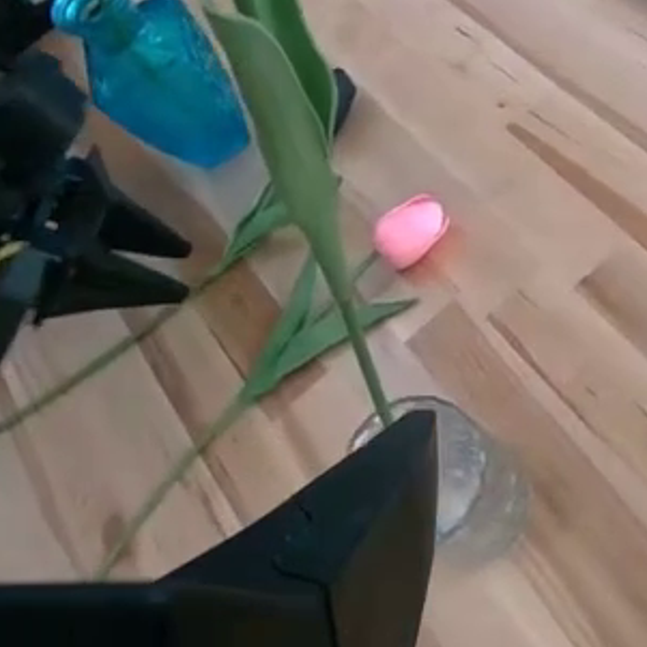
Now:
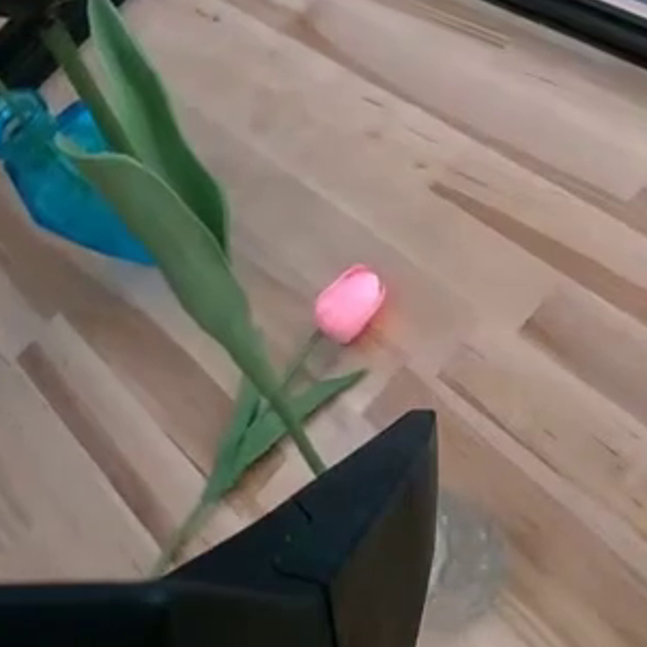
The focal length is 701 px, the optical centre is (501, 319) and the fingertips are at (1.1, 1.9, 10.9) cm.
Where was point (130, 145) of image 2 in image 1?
[256, 12]
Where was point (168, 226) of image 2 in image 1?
[279, 95]
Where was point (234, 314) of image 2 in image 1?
[323, 203]
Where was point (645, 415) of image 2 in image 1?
out of view
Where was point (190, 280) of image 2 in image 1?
[288, 155]
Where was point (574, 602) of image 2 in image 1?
[590, 559]
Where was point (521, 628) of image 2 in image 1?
[534, 576]
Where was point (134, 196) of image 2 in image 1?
[254, 59]
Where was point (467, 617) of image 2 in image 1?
[485, 557]
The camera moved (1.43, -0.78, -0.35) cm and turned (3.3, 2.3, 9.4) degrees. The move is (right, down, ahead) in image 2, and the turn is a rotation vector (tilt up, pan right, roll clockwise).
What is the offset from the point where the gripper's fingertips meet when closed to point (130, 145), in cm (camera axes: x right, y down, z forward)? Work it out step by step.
Same point in image 1: (256, 12)
Lens distortion: small
Without the rotation = (256, 12) rotated by (-3.3, -2.3, -9.4) degrees = (186, 100)
Disparity in x = 186 - 130 = 56 px
Pixels from centre = 186 - 501 = -315 px
Depth = (focal length * move right - pixels from centre * move ahead) / disparity = (701 * 1.43 - (-315) * (-0.35)) / 56 = (1002.43 - 110.25) / 56 = 892.18 / 56 = 15.9 cm
Right of the camera = (x - centre x) * depth / focal length = (130 - 501) * 15.9 / 701 = -8.4 cm
Down from the camera = (y - centre y) * depth / focal length = (145 - 319) * 15.9 / 701 = -3.9 cm
Offset = (right, down, depth) - fingertips = (-8.4, -3.9, 15.9) - (1.1, 1.9, 10.9) = (-9.5, -5.8, 5.0) cm
Between the fingers? no
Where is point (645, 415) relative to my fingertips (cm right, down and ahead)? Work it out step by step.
Same point in image 1: out of view, so can't triangulate
Depth by eye: about 35.9 cm
Right of the camera = (x - centre x) * depth / focal length = (645 - 501) * 35.9 / 701 = 7.4 cm
Down from the camera = (y - centre y) * depth / focal length = (415 - 319) * 35.9 / 701 = 4.9 cm
Offset = (right, down, depth) - fingertips = (7.4, 4.9, 35.9) - (1.1, 1.9, 10.9) = (6.3, 3.0, 25.0) cm
Between the fingers? no
